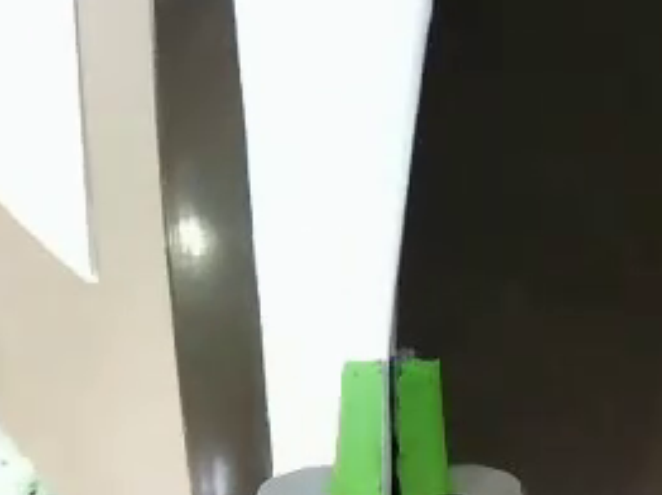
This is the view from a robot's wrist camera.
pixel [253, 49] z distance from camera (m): 0.282
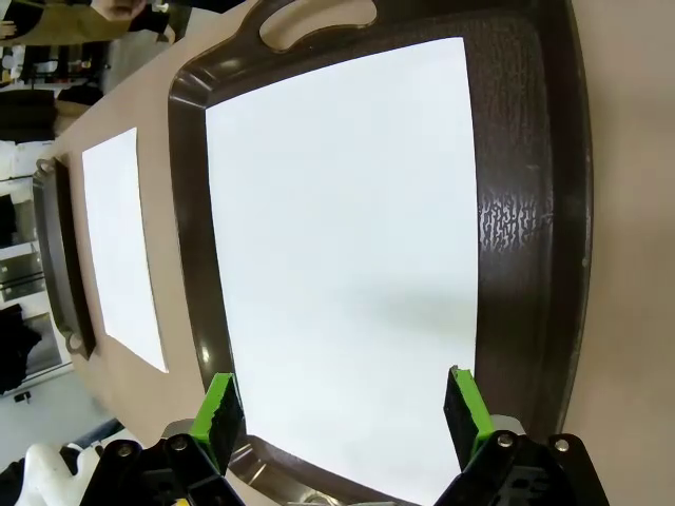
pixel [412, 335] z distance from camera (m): 0.219
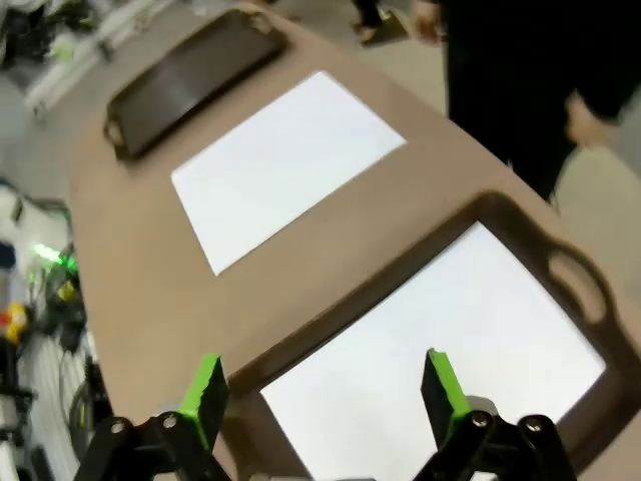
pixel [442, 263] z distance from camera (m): 0.369
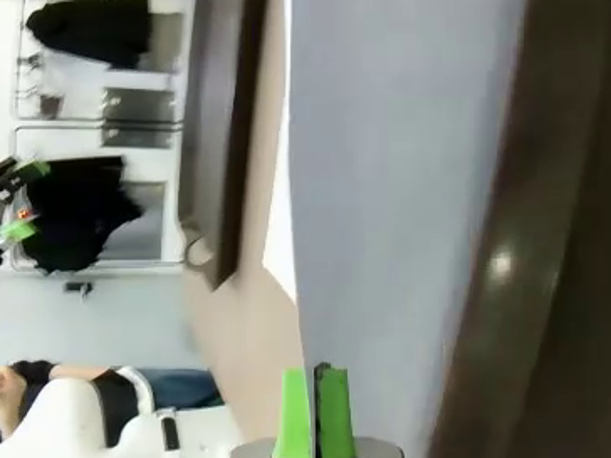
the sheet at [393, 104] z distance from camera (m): 0.149
